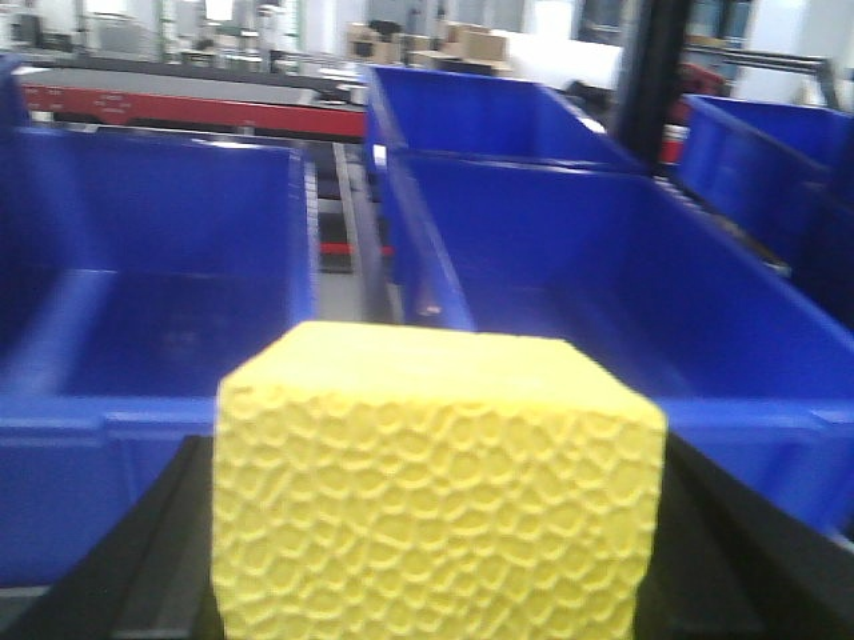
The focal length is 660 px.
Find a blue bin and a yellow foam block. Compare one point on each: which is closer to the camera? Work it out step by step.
Blue bin: at (603, 263), depth ≈ 89.0 cm
Yellow foam block: at (422, 483), depth ≈ 7.9 cm
Compare the depths: 7.9 < 89.0
Answer: yellow foam block
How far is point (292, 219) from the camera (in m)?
0.612
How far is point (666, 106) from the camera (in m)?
1.004
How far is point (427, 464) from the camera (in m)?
0.078
